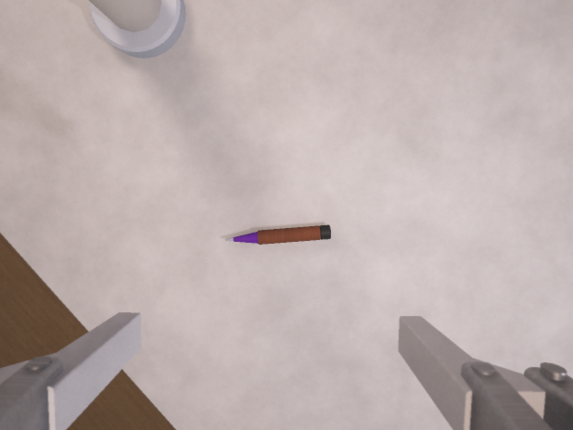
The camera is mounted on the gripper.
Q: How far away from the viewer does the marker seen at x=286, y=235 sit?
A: roughly 35.5 centimetres
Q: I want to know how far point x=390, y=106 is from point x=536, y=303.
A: roughly 27.3 centimetres
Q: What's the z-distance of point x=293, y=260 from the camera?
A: roughly 37.3 centimetres
